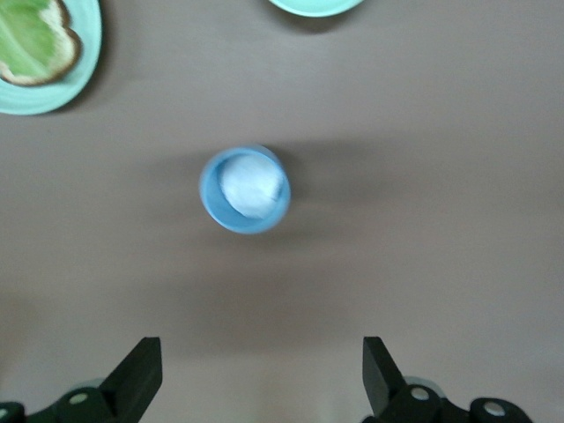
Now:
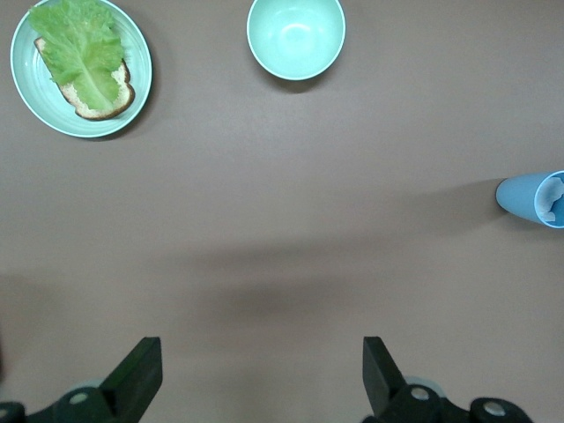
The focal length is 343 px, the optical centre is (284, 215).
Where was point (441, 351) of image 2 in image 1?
[484, 345]
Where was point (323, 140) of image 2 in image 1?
[353, 102]
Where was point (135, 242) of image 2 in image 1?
[115, 242]
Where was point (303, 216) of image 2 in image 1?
[325, 203]
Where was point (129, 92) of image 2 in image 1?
[73, 42]
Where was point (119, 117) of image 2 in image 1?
[66, 81]
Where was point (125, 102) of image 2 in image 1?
[69, 59]
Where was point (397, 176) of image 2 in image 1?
[449, 148]
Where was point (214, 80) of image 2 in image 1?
[195, 18]
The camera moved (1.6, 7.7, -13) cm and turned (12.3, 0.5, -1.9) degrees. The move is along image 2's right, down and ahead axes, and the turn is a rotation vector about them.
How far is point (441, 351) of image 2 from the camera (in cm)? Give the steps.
Same point in image 1: (484, 345)
Lens distortion: small
Corrected for the turn = (484, 345) rotated by (-12.3, -0.5, 1.9) degrees = (497, 445)
Parallax in y = 445 - 351 = 94 px
Pixels from centre = 445 - 215 = 230 px
Depth = (focal length * move down - pixels from centre * move ahead) / parallax = (343 * 7.7 - 230 * (-13)) / 94 = (2641.1 - (-2990)) / 94 = 5631.1 / 94 = 59.9 cm
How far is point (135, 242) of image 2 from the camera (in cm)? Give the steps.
Same point in image 1: (115, 242)
Lens distortion: small
Corrected for the turn = (115, 242) rotated by (-12.3, -0.5, 1.9) degrees = (102, 313)
Parallax in y = 313 - 242 = 71 px
Pixels from centre = 313 - 215 = 98 px
Depth = (focal length * move down - pixels from centre * move ahead) / parallax = (343 * 7.7 - 98 * (-13)) / 71 = (2641.1 - (-1274)) / 71 = 3915.1 / 71 = 55.1 cm
